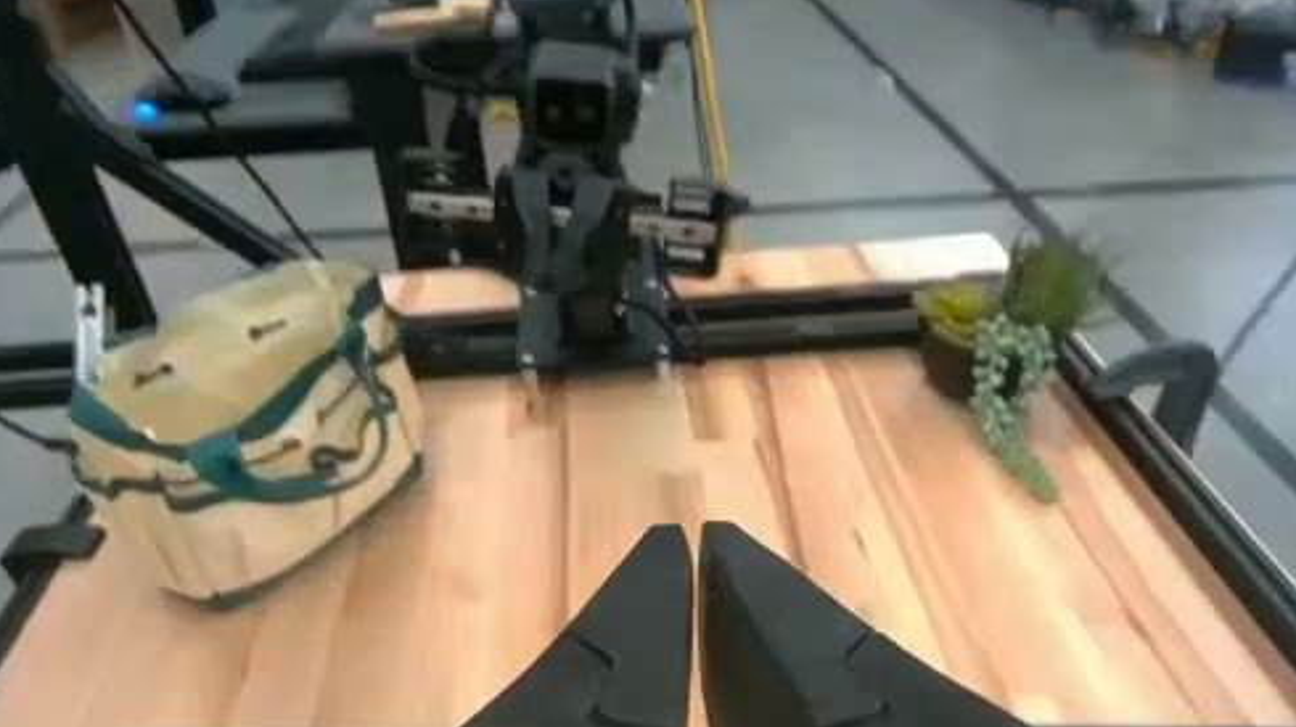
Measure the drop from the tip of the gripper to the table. 13.0 inches
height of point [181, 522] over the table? 3.3 inches
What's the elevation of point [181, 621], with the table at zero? 0.0 inches
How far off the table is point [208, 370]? 6.0 inches
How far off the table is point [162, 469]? 4.8 inches
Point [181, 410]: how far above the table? 5.8 inches
